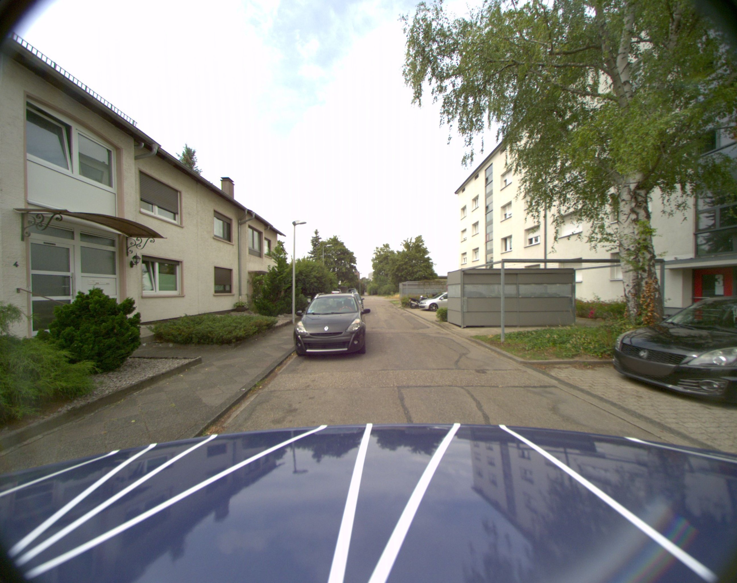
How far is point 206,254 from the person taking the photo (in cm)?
1190

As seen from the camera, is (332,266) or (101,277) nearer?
(101,277)

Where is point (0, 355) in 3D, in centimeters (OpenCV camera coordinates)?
(-397, 65, 278)

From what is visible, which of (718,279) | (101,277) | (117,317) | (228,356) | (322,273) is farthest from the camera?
(322,273)

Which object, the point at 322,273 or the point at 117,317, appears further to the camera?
the point at 322,273

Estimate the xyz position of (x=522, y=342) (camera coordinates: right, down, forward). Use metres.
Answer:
(4.14, 1.30, 7.05)

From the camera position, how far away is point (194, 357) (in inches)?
242

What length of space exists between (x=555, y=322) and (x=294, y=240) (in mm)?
11187

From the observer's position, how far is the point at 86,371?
3.68m

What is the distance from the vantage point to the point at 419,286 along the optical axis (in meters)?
25.8

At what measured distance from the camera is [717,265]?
8.24m

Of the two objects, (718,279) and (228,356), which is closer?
(228,356)

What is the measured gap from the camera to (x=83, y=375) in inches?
145

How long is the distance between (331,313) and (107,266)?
6.23 m

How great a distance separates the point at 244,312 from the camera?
47.2ft

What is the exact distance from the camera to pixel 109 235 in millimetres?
6773

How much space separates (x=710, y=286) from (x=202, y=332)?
1749cm

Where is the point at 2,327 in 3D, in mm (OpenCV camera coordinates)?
(-4040, 365, 2843)

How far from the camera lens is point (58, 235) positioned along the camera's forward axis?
573 cm

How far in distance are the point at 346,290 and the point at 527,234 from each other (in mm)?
36372

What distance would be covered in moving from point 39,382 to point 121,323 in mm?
1591

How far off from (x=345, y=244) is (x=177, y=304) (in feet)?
133

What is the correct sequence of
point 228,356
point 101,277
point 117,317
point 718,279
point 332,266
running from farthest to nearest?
point 332,266 → point 718,279 → point 101,277 → point 228,356 → point 117,317
